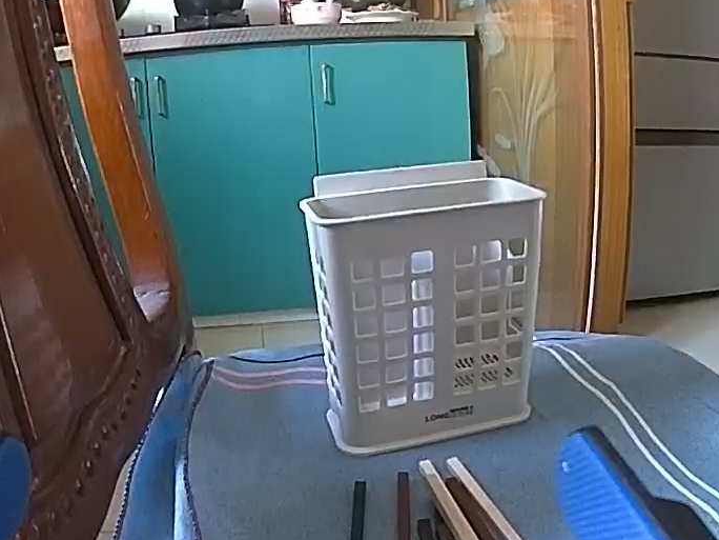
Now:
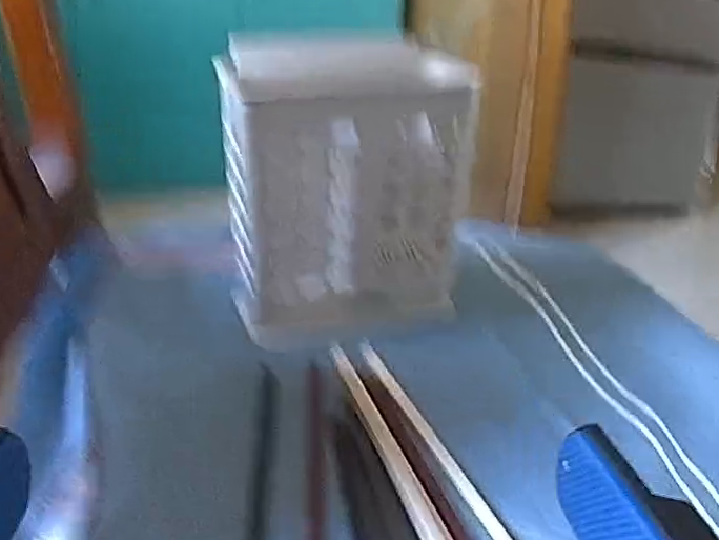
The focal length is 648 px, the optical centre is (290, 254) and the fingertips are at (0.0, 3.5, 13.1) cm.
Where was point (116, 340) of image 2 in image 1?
[217, 460]
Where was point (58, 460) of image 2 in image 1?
out of view
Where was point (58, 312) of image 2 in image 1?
[161, 432]
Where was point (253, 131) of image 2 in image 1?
[336, 253]
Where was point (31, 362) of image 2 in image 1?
[138, 478]
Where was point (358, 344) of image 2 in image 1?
[444, 454]
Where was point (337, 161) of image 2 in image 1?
[414, 279]
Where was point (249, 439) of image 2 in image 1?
out of view
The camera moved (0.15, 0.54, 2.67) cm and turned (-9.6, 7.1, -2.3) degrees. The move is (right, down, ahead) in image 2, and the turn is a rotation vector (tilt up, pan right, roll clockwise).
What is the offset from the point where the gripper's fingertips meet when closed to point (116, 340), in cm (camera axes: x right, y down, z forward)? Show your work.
In image 1: (217, 460)
Lens distortion: too large to triangulate
Estimated depth ≈ 35.8 cm
Right of the camera ≈ -10.0 cm
Down from the camera ≈ 4.9 cm
From the fingertips = (right, down, depth) - fingertips = (-10.0, 4.9, 35.8) - (0.0, 3.5, 13.1) = (-10.0, 1.4, 22.7) cm
If I closed now, would that point be between the fingertips? no
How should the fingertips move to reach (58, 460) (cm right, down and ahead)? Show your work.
In image 1: out of view, so can't triangulate
Estimated depth ≈ 27.4 cm
Right of the camera ≈ -10.7 cm
Down from the camera ≈ 9.5 cm
From the fingertips = (right, down, depth) - fingertips = (-10.7, 9.5, 27.4) - (0.0, 3.5, 13.1) = (-10.7, 6.0, 14.3) cm
If I closed now, would that point be between the fingertips? no
